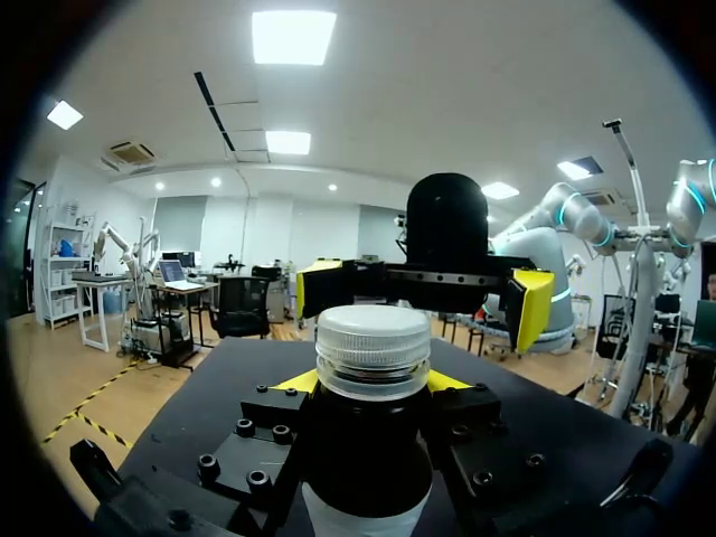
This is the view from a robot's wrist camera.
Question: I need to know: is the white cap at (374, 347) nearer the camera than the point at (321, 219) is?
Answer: yes

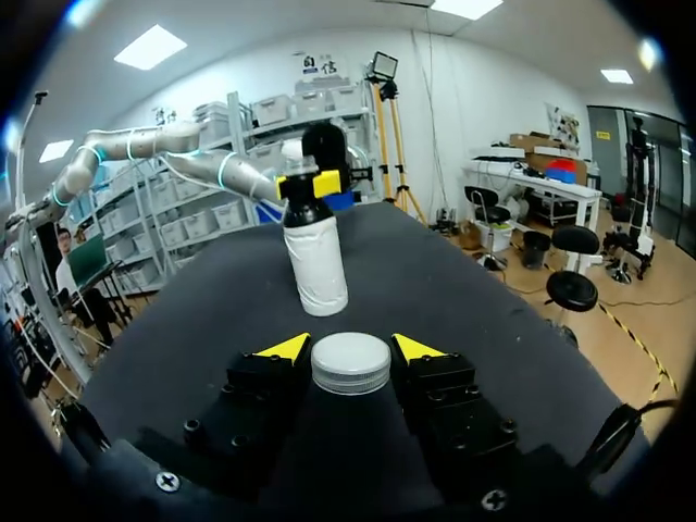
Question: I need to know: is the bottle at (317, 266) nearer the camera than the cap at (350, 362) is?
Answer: no

